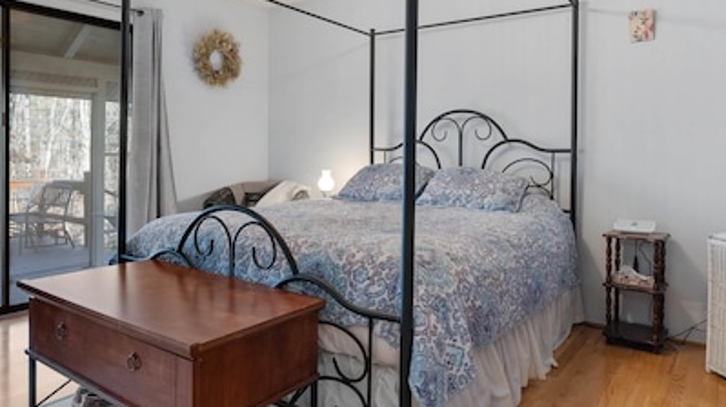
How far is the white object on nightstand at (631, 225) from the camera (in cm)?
303.7
